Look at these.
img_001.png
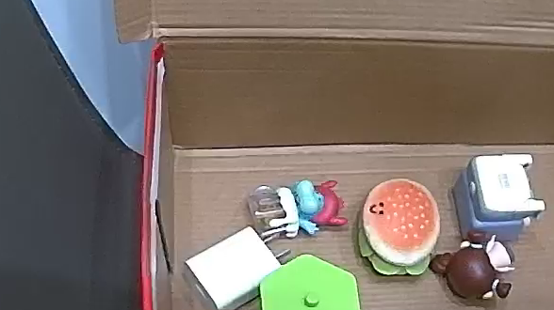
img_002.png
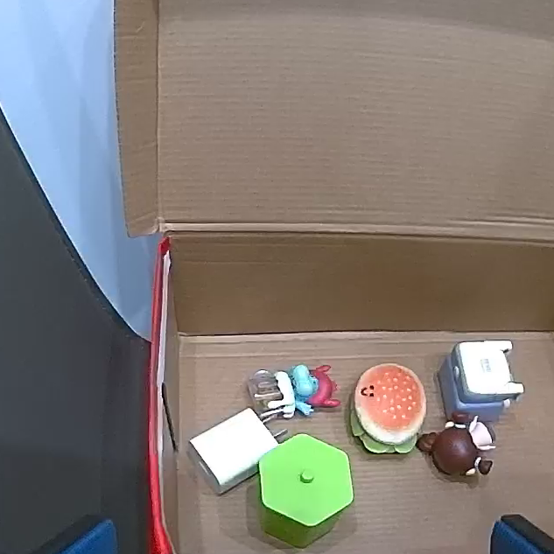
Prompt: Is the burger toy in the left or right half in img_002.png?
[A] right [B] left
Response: A

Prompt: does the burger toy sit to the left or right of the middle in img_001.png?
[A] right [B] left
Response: A

